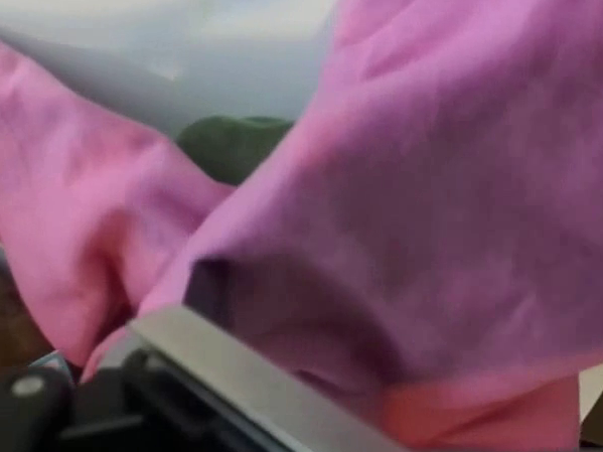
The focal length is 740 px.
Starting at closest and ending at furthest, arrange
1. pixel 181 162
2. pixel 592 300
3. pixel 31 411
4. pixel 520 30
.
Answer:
pixel 31 411 < pixel 520 30 < pixel 592 300 < pixel 181 162

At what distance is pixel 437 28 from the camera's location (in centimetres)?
14.6

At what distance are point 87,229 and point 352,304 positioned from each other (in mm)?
69

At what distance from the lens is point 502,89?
0.14 metres

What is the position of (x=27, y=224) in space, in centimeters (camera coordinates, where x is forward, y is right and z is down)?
(19.4, -7.2, 0.0)

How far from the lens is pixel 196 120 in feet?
0.66

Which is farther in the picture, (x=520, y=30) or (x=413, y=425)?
(x=413, y=425)

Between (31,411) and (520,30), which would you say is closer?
(31,411)

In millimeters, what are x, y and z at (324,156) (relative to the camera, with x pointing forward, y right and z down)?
(143, 4, -14)

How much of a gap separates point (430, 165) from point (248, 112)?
6.9 cm

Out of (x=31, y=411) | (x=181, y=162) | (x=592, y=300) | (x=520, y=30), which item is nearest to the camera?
(x=31, y=411)

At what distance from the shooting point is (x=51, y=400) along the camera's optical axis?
0.10m

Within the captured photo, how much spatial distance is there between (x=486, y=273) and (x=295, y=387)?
7.2 centimetres

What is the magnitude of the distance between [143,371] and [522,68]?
0.09 meters

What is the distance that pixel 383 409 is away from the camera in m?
0.17

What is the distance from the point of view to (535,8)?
134mm

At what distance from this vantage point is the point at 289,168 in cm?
14.5

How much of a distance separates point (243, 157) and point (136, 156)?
32 millimetres

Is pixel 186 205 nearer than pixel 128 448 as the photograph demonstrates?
No

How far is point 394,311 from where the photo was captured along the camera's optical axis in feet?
0.53

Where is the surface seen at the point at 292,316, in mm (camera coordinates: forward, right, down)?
(162, -2, 20)

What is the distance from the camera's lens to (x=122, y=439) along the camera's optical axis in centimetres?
11.1
